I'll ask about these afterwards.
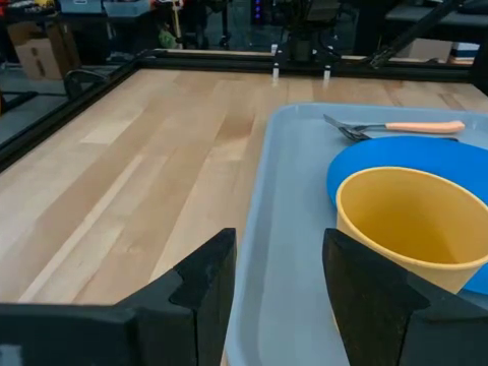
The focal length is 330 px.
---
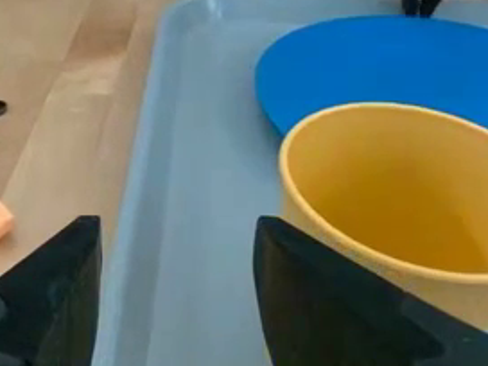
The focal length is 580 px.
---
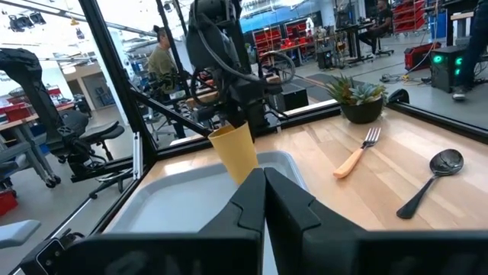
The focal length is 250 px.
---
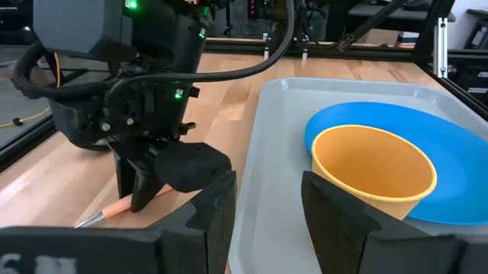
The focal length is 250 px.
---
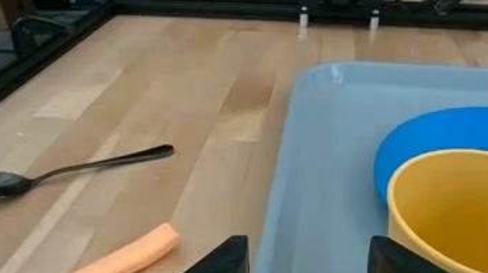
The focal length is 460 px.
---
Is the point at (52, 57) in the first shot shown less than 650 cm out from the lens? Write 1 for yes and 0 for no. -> 1
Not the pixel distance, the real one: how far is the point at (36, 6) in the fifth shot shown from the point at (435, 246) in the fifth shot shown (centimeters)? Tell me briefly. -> Around 432.0 cm, point to point.
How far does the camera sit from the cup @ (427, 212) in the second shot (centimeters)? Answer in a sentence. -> I'd estimate 22.7 cm.
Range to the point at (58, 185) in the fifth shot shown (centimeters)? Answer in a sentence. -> It's about 36.7 cm away.
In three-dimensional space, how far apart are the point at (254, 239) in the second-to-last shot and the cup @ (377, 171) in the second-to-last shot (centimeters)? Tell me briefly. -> Around 12.6 cm.
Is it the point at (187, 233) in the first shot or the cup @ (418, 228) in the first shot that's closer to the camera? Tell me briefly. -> Should be the cup @ (418, 228) in the first shot.
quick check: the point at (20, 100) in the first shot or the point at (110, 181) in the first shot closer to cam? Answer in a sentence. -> The point at (110, 181) in the first shot is closer.
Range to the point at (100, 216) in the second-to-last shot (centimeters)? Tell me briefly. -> Estimated at 25.2 cm.
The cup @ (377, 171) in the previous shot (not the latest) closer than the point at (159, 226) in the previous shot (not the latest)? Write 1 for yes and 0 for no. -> 0
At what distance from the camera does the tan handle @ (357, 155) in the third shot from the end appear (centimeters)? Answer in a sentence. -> The depth is 49.2 cm.
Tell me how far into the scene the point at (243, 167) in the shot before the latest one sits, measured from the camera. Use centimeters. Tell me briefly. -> About 31.9 cm.
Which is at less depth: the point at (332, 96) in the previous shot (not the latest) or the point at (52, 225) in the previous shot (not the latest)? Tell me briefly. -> the point at (52, 225) in the previous shot (not the latest)
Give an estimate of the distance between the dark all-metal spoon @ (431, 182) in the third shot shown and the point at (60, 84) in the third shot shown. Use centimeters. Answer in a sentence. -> It's about 570.6 cm.
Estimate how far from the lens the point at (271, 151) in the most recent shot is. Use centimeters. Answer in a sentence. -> Its depth is about 40.4 cm.
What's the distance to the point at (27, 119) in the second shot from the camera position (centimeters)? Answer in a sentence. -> I'd estimate 36.8 cm.
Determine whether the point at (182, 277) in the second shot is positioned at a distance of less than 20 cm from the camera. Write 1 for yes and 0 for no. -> 0
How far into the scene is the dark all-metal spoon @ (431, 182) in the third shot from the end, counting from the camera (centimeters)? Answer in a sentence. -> It's roughly 37.7 cm from the lens.
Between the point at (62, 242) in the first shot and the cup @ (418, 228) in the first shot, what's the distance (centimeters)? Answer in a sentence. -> I'd say 29.2 cm.
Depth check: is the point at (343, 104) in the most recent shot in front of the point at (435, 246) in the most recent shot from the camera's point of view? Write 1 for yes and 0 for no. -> 0
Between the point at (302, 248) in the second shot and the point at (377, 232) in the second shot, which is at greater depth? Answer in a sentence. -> The point at (377, 232) in the second shot lies farther out.
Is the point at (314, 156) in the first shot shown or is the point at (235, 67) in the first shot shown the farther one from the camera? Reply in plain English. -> The point at (235, 67) in the first shot shown, I'd say.
